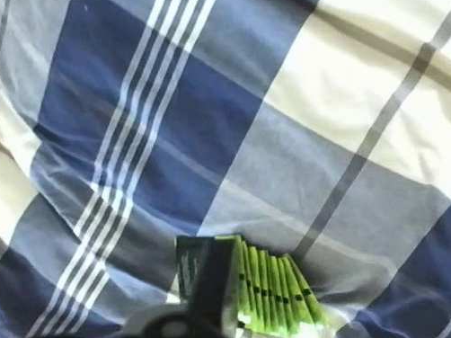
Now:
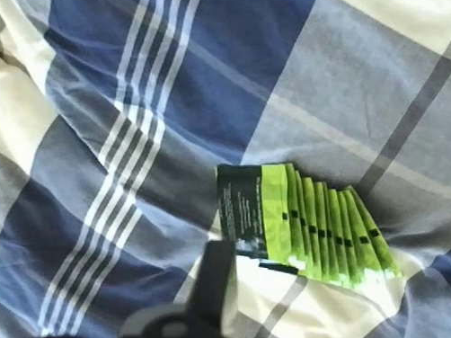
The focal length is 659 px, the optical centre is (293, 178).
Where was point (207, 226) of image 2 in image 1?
[167, 287]
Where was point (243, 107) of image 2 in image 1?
[201, 189]
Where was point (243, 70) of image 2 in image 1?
[201, 161]
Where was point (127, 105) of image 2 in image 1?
[101, 186]
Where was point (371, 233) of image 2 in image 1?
[304, 292]
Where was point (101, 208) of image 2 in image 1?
[73, 273]
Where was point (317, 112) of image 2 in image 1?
[260, 195]
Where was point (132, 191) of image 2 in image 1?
[102, 258]
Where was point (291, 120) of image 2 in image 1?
[239, 201]
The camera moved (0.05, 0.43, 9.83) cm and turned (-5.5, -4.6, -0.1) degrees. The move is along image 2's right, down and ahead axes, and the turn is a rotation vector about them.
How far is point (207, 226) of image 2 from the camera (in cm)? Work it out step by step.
Match in image 1: (167, 287)
Lens distortion: small
With the camera's turn undone = (167, 287) rotated by (5.5, 4.6, 0.1) degrees = (222, 222)
Disparity in x = 222 - 207 = 15 px
Pixels from centre = 222 - 293 = -71 px
Depth = (focal length * move right - pixels from centre * move ahead) / disparity = (659 * 0.05 - (-71) * 9.83) / 15 = (32.95 - (-697.93)) / 15 = 730.88 / 15 = 48.7 cm
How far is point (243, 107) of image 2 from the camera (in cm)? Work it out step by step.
Match in image 1: (201, 189)
Lens distortion: small
With the camera's turn undone = (201, 189) rotated by (5.5, 4.6, 0.1) degrees = (254, 126)
Disparity in y = 126 - 107 = 19 px
Pixels from centre = 126 - 178 = -52 px
Depth = (focal length * move down - pixels from centre * move ahead) / disparity = (659 * 0.43 - (-52) * 9.83) / 19 = (283.37 - (-511.16)) / 19 = 794.53 / 19 = 41.8 cm
